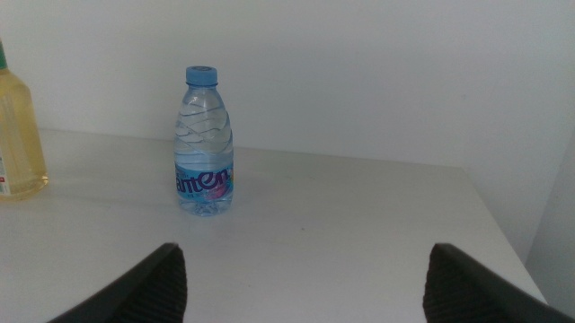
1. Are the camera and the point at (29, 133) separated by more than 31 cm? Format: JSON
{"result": true}
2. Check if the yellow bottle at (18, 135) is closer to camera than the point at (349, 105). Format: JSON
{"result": true}
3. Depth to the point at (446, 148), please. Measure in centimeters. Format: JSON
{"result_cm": 64.5}
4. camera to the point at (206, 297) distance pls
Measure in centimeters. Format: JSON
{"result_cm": 36.0}
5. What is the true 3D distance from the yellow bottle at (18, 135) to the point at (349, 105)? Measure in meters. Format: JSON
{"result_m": 0.440}
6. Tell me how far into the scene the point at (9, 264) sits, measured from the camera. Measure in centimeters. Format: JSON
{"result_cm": 38.3}
